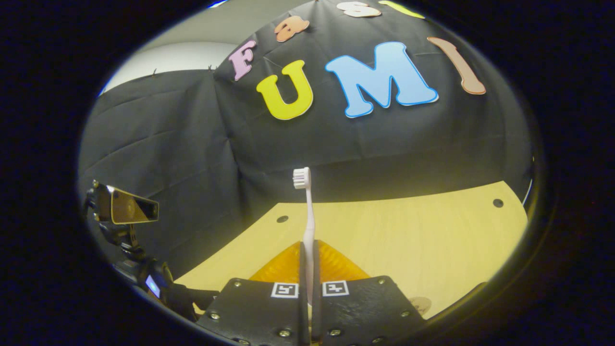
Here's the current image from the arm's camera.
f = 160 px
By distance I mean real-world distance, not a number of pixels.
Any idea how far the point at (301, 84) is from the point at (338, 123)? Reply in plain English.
The point at (301, 84) and the point at (338, 123) are 10.9 inches apart.

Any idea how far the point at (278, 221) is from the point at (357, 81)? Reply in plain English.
The point at (278, 221) and the point at (357, 81) are 27.7 inches apart.

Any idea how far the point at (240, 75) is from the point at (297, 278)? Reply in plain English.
The point at (240, 75) and the point at (297, 278) are 43.1 inches apart.

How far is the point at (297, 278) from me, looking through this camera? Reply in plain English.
The estimated depth of the point at (297, 278) from the camera is 3.1 inches.

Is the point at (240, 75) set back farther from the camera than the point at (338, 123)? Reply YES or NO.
YES.

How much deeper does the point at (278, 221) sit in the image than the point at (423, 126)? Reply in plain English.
The depth offset of the point at (278, 221) relative to the point at (423, 126) is 9.4 inches.

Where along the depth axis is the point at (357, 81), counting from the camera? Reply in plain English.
The camera depth at the point at (357, 81) is 17.5 inches.

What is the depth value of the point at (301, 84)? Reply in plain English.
Looking through the camera, the point at (301, 84) is about 22.9 inches away.

